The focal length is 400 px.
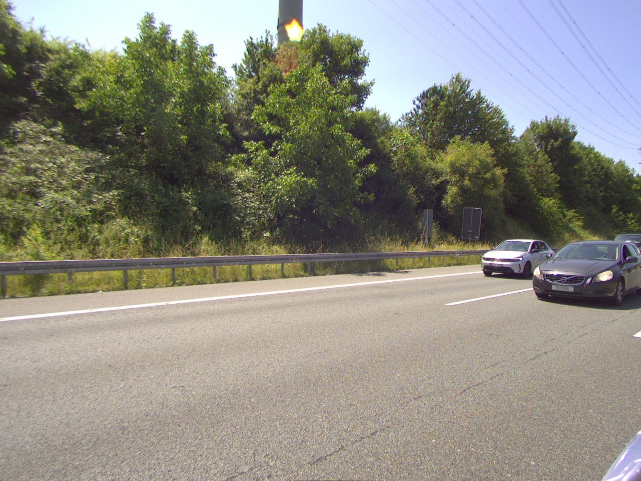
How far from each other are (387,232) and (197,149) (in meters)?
12.0

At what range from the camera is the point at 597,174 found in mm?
62851

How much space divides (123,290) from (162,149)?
10039mm

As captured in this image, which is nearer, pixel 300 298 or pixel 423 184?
pixel 300 298

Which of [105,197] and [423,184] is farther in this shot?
[423,184]

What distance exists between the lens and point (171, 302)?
8812 millimetres

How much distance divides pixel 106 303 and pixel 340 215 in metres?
11.7

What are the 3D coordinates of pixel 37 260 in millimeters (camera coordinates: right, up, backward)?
(-7352, -498, -10579)

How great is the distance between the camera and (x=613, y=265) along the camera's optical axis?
8.82m

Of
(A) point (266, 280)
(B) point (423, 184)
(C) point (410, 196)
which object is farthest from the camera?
(B) point (423, 184)

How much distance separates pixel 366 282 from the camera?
41.8ft

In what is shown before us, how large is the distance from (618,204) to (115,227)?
73.9 m

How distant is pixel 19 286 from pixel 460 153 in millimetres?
27831

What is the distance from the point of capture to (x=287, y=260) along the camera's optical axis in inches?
588

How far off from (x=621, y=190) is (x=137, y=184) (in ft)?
262

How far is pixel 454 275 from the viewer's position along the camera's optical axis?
49.9ft

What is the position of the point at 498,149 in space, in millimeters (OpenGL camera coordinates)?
(15874, 7791, -34970)

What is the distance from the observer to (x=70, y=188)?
1485 cm

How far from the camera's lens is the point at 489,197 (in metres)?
29.0

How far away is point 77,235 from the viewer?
13.3 metres

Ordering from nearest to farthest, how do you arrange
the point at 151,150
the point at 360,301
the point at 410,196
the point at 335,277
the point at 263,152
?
the point at 360,301
the point at 335,277
the point at 151,150
the point at 263,152
the point at 410,196

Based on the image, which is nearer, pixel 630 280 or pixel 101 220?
pixel 630 280

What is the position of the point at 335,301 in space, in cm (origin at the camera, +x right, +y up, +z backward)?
(34, -132, -903)
